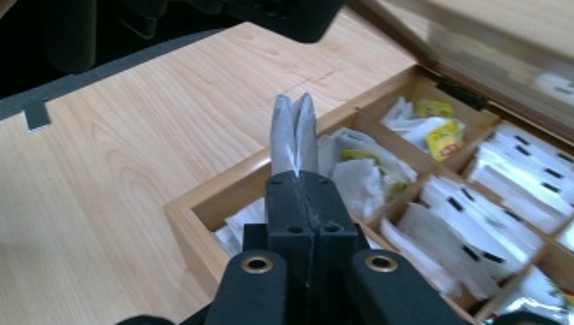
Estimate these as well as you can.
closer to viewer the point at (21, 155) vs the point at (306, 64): the point at (21, 155)
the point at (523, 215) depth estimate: 22 cm
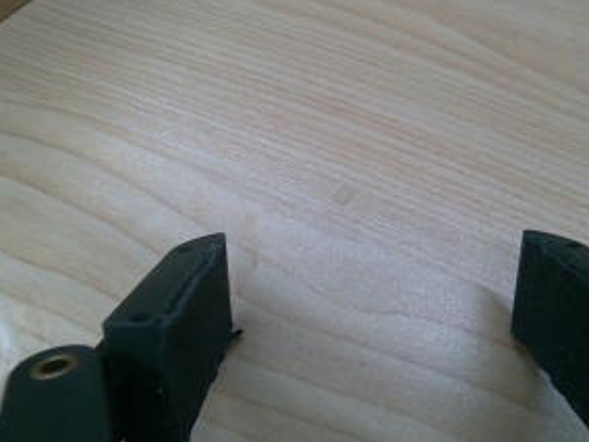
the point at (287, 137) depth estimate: 14 cm
